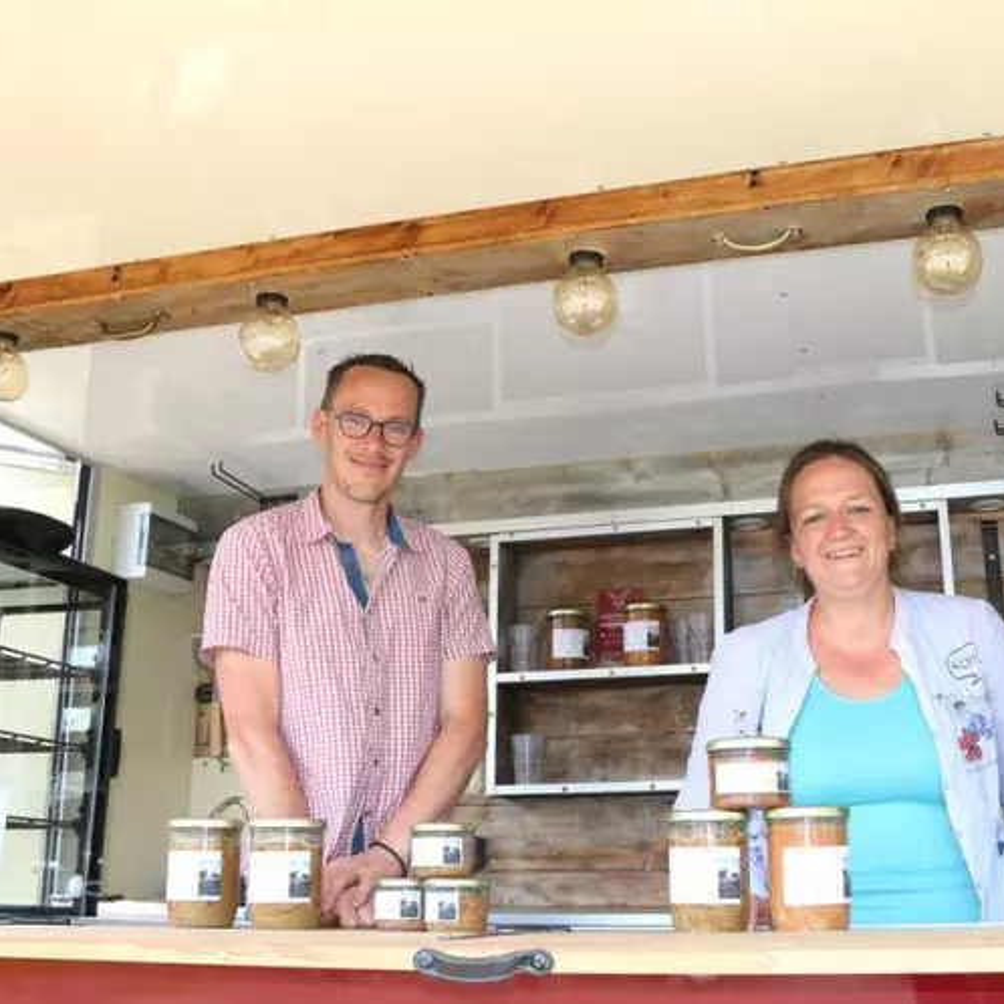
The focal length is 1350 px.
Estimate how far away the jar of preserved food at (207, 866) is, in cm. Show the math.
Opposite edges: (203, 818), (203, 927)
Real span ≈ 12.1 cm
Span in pixels = 927 − 818 = 109 px
Distance = focal length × real span ÷ span in pixels = 1350 × 12.1 ÷ 109 = 149.9 cm
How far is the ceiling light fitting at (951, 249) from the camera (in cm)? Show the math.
Opposite edges: (947, 203), (947, 296)
Real span ≈ 16.8 cm
Span in pixels = 296 − 203 = 93 px
Distance = focal length × real span ÷ span in pixels = 1350 × 16.8 ÷ 93 = 243.9 cm
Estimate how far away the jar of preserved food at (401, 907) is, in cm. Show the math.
Opposite edges: (397, 877), (397, 930)
Real span ≈ 5.6 cm
Span in pixels = 930 − 877 = 53 px
Distance = focal length × real span ÷ span in pixels = 1350 × 5.6 ÷ 53 = 142.6 cm
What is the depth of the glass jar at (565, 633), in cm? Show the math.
Opposite edges: (568, 606), (567, 668)
Real span ≈ 18.4 cm
Span in pixels = √((568 − 567)² + (668 − 606)²) = 62 px
Distance = focal length × real span ÷ span in pixels = 1350 × 18.4 ÷ 62 = 400.6 cm
